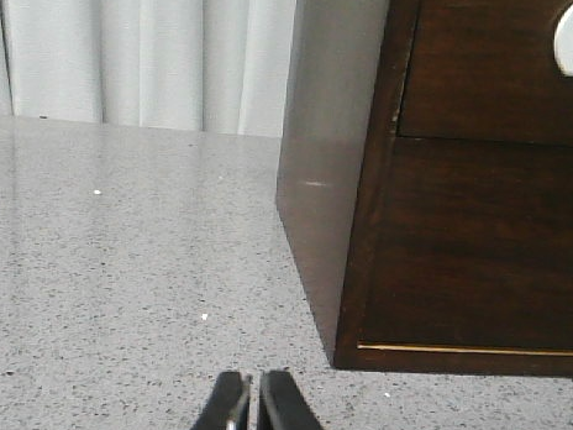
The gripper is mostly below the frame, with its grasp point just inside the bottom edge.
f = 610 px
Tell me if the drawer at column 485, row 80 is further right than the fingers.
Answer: yes
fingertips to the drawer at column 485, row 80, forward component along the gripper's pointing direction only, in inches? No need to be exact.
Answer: 6
